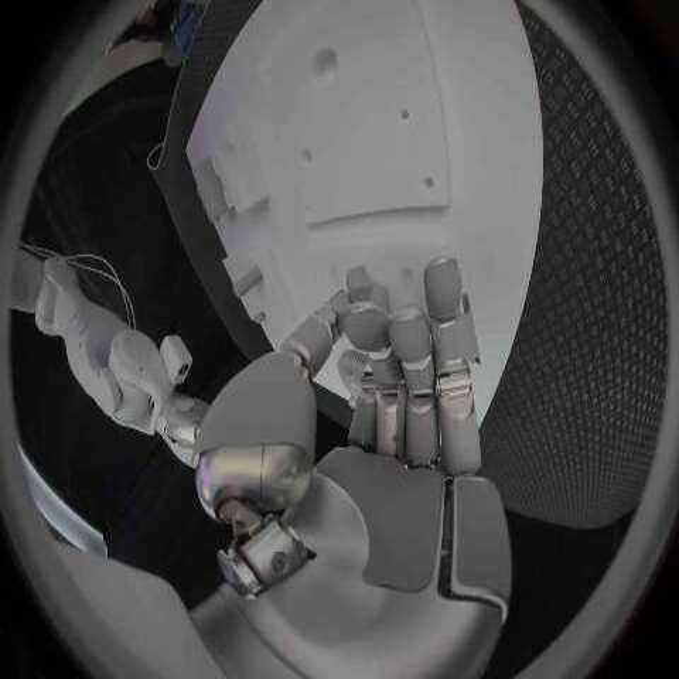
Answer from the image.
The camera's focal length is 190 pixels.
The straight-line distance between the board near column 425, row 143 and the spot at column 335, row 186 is 6.1 centimetres.
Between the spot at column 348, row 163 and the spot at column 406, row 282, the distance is 7.2 centimetres.
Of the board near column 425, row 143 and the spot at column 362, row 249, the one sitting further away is the spot at column 362, row 249.
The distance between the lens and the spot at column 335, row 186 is 11.4 centimetres.
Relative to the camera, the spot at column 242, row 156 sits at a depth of 12.6 centimetres.
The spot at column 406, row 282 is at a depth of 12.4 centimetres.
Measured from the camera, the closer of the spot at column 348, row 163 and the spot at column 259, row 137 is the spot at column 348, row 163.
